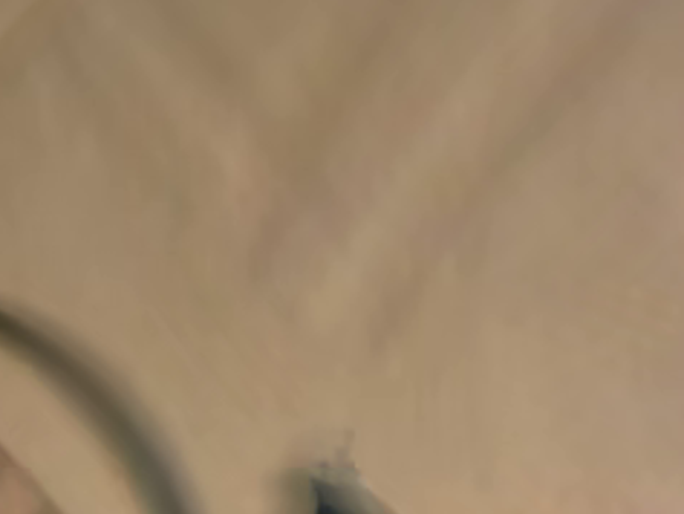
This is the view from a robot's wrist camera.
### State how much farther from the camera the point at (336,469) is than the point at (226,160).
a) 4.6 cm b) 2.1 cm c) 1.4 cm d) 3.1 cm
a

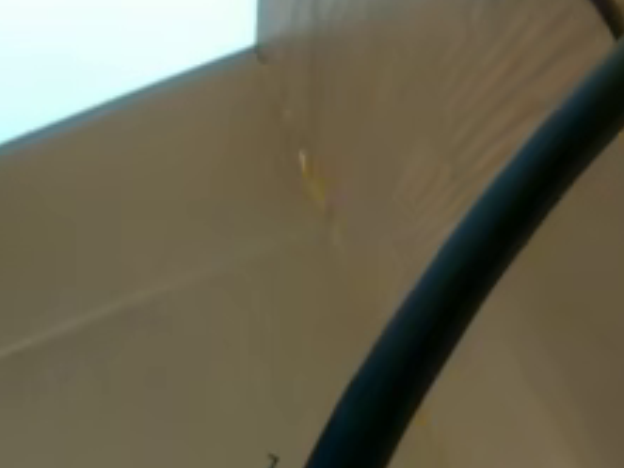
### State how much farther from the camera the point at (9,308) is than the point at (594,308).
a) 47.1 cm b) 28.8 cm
a

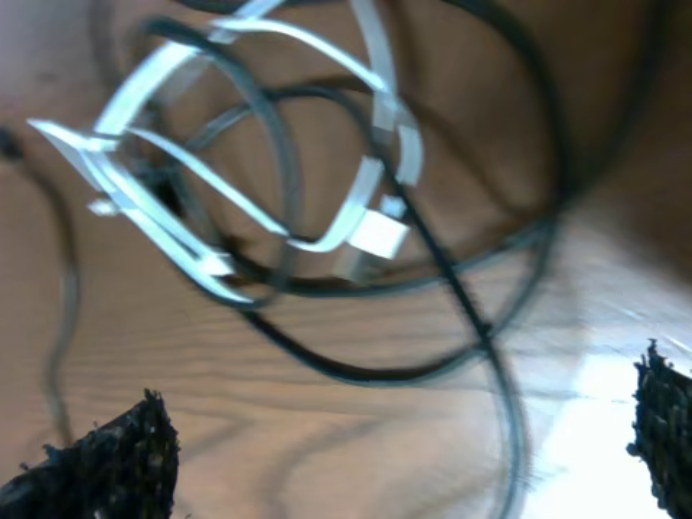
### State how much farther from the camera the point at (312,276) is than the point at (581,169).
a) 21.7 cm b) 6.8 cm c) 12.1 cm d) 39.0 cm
b

